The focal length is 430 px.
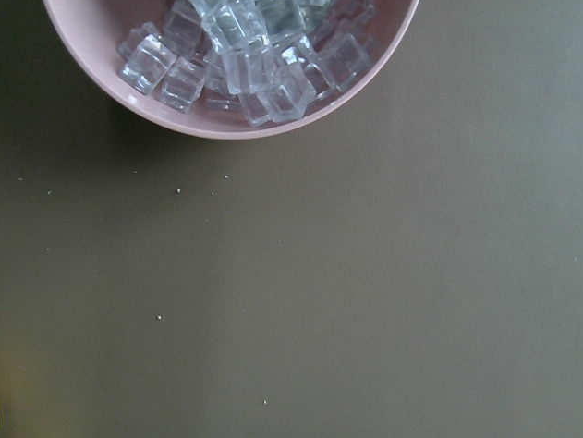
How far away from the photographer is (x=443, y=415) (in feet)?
1.11

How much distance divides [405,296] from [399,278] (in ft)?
0.05

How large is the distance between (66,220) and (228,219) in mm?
124

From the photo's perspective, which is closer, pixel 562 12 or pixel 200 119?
pixel 200 119

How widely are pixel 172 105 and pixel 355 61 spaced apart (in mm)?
112

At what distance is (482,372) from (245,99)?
0.27 meters

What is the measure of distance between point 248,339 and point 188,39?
22.0 centimetres

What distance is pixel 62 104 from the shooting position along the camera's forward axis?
1.043 feet

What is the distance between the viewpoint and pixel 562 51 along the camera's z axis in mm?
307

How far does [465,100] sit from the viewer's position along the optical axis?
31.2cm

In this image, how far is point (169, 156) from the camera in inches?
12.63

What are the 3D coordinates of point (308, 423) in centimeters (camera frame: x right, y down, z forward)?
(1.3, 16.4, 34.3)

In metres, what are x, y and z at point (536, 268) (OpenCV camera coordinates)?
(0.187, 0.038, 0.325)

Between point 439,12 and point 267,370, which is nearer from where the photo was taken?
point 439,12

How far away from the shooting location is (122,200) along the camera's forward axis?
32.5 cm

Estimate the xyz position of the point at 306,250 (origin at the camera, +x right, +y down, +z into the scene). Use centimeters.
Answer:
(1.1, 2.4, 32.7)

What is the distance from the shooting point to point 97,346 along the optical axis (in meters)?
0.34

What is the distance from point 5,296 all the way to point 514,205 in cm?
39.8

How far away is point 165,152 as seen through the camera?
0.32 metres

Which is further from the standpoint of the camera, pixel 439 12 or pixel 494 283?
pixel 494 283

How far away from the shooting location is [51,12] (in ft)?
0.71
